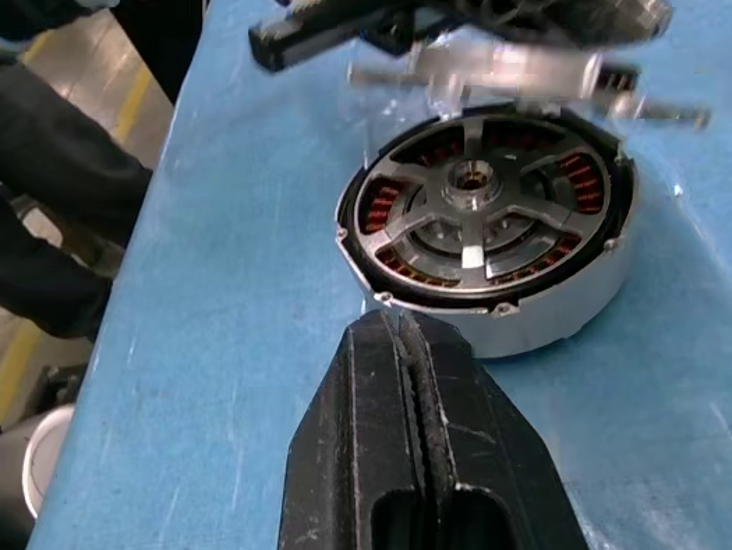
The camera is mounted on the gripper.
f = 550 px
Seen from the camera, which is farther off, the spot at 360,373 or the motor housing at 562,317?
=> the motor housing at 562,317
Quick one: depth of the spoked rotor at 471,198? A rough figure will do.
=> 17 cm
Determine whether the spot at 400,394 is located at a distance greater than 17 cm from the camera. Return a boolean.
=> false
Say which is nearer to the lens: the spot at 195,529 or the spot at 207,105.
=> the spot at 195,529
